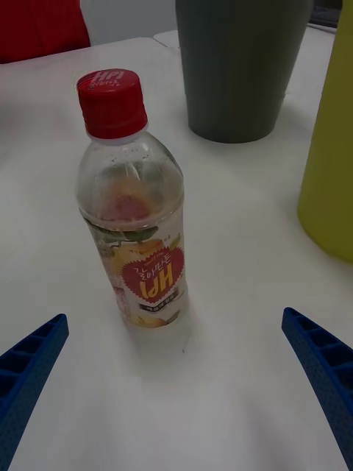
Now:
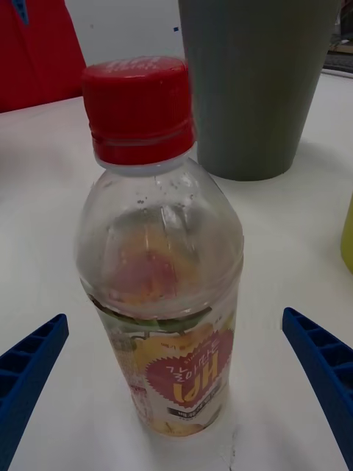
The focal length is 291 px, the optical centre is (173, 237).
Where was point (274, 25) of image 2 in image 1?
[254, 0]
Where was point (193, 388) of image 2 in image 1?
[153, 287]
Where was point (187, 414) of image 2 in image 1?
[152, 309]
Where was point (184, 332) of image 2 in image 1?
[142, 241]
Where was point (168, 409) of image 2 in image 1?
[139, 305]
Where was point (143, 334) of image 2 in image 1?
[117, 243]
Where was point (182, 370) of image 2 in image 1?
[143, 270]
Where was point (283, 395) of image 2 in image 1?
[228, 308]
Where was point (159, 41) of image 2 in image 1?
out of view
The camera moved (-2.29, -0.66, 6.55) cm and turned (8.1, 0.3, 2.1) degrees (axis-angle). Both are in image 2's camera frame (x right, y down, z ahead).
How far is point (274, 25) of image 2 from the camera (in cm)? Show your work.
Match in image 1: (254, 0)
Lens distortion: too large to triangulate
Estimated depth ≈ 28.8 cm
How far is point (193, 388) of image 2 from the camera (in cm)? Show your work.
Match in image 1: (153, 287)
Lens distortion: small
With the camera's turn undone = (153, 287) rotated by (-8.1, -0.3, -2.1) degrees = (153, 331)
Shift in y = 331 - 388 = -57 px
Pixels from centre = 331 - 237 = 94 px
Depth = (focal length * move down - pixels from centre * move ahead) / shift = (291 * (-0.66) - 94 * 6.55) / (-57) = (-192.06 - 615.7) / (-57) = -807.76 / (-57) = 14.2 cm
